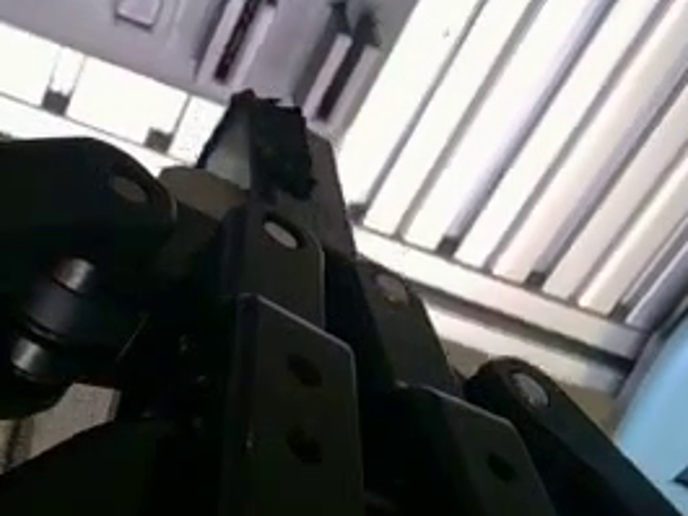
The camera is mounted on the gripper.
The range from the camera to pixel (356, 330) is 116 mm.
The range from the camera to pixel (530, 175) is 388 mm.
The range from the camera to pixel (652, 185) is 397 mm.
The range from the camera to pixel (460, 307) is 426 mm.
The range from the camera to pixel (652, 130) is 381 mm.
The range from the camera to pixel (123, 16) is 324 mm.
